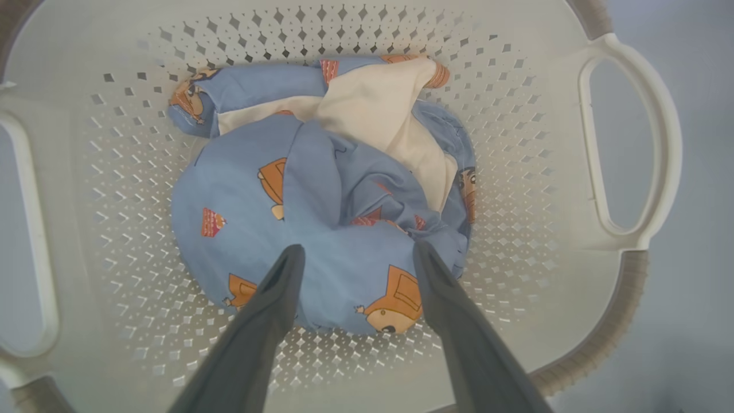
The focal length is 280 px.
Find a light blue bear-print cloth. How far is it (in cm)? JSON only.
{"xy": [358, 214], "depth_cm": 17.0}
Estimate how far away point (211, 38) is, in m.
0.158
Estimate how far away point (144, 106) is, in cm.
16.9
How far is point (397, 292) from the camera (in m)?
0.154
